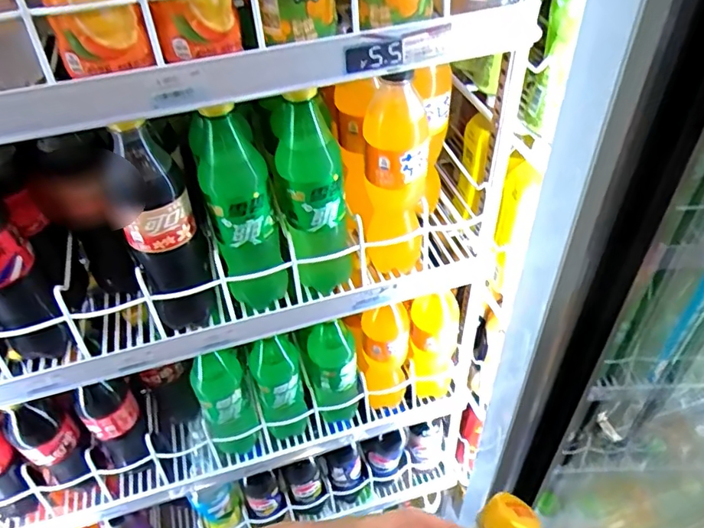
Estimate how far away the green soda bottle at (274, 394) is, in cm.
71.9
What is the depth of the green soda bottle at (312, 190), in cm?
54.0
